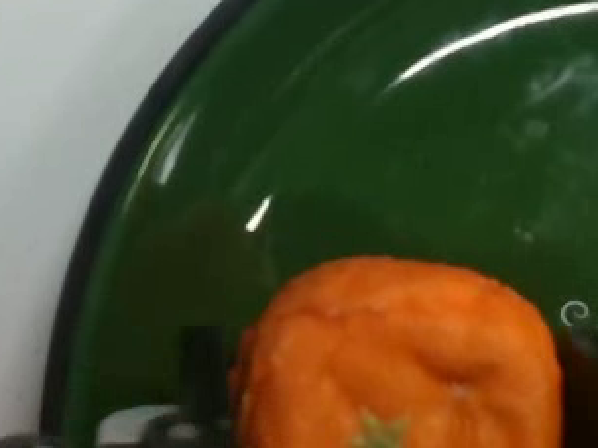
Question: I want the depth gap: how far behind the orange fruit located at [400, 409] is the spot at [34, 278]? (Unit: cm) Answer in JSON.
Answer: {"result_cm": 6.9}

Question: Distance of the orange fruit located at [400, 409] relative to the spot at [549, 201]? (Unit: cm) Answer in JSON.
Answer: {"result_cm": 8.2}

Question: What distance is the spot at [490, 238] from the camera at? (Unit: cm) Answer in JSON.
Answer: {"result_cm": 23.3}

Question: how far away is the spot at [71, 164] from the camera in this shot
(Unit: cm) Answer in JSON.
Answer: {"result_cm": 23.9}

Question: Estimate the camera's range to the spot at [140, 321]. (Unit: cm) Answer in JSON.
Answer: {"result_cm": 21.4}

Question: Could you estimate how far the spot at [410, 152] is from the camera? (Unit: cm) Answer in JSON.
Answer: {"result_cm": 23.5}

Question: If you measured straight from the spot at [490, 238] to the spot at [71, 164] with a ruler, what would you get? (Unit: cm) Answer in JSON.
Answer: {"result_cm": 8.4}

Question: what is distance between the spot at [59, 109] and the spot at [34, 278]
(Unit: cm) Answer in JSON.
Answer: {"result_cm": 3.5}

